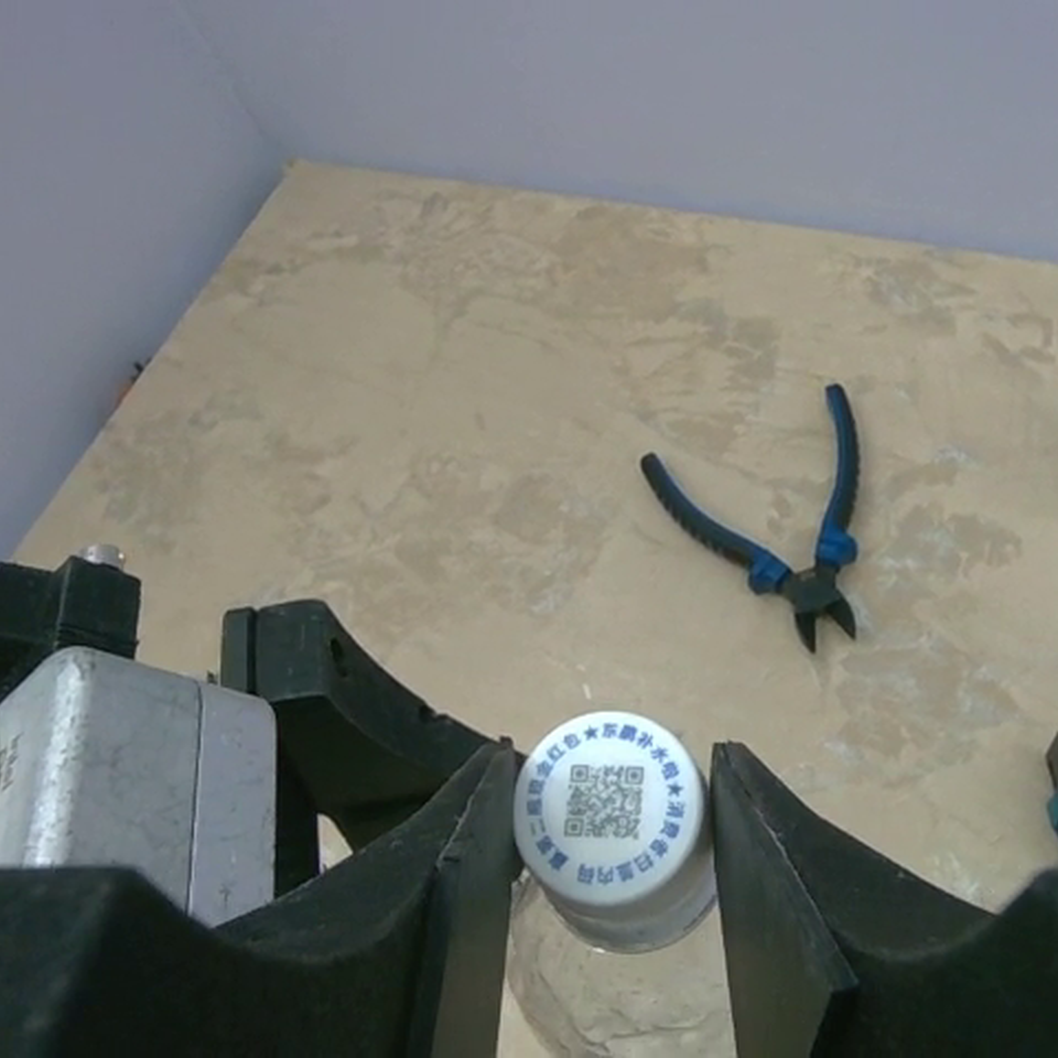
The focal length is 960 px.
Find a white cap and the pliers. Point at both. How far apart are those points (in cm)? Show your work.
White cap: at (609, 787), depth: about 13.1 cm
Pliers: at (810, 589), depth: about 46.9 cm
Difference in the image plane: about 9.2 cm
Depth difference = 46.9 - 13.1 = 33.8 cm
Straight-line distance = sqrt(difference in the image plane^2 + depth difference^2) = sqrt(9.2^2 + 33.8^2) = 35.0 cm
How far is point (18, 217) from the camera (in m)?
0.614
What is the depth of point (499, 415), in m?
0.590
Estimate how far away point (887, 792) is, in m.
0.433
